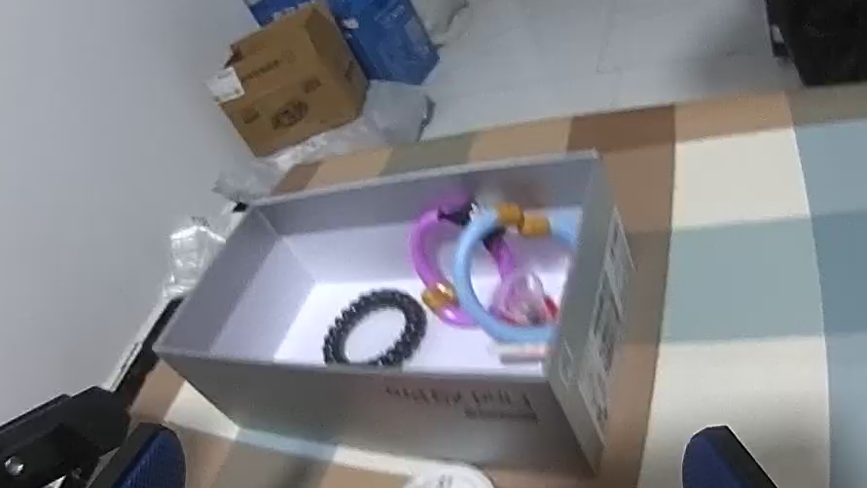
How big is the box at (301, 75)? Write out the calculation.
Physical size: about 29.0 cm
Edge pixels: (228, 117), (349, 49)
Apparent size = sqrt((349 - 228)^2 + (117 - 49)^2) = 139 px
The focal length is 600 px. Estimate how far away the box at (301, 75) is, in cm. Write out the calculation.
Distance = focal length * physical size / apparent size = 600 * 29.0 / 139 = 125.2 cm
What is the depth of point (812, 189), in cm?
22.6
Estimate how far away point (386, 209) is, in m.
0.270
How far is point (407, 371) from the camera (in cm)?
17.2
